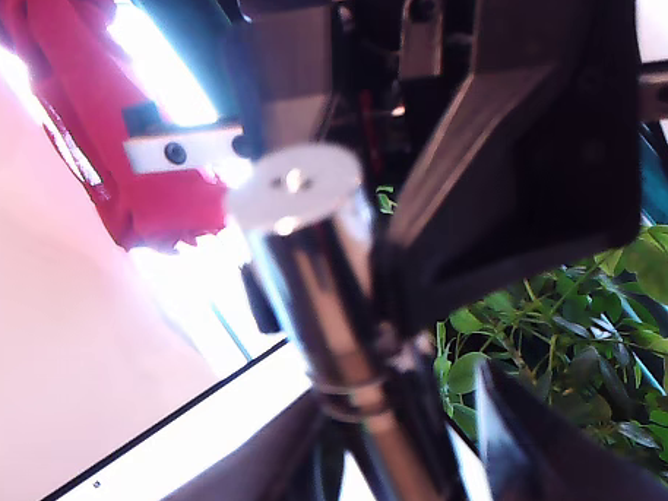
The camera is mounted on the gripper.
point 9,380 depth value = 0.563 metres
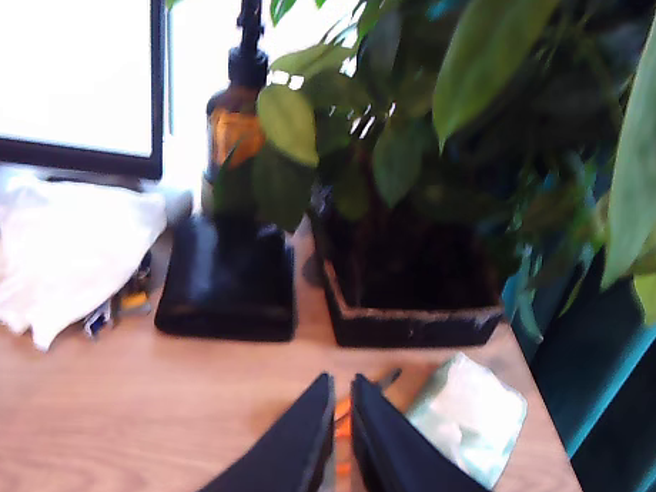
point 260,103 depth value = 0.379 metres
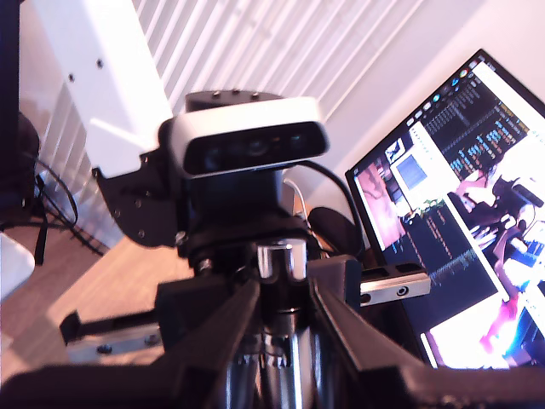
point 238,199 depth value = 0.225 metres
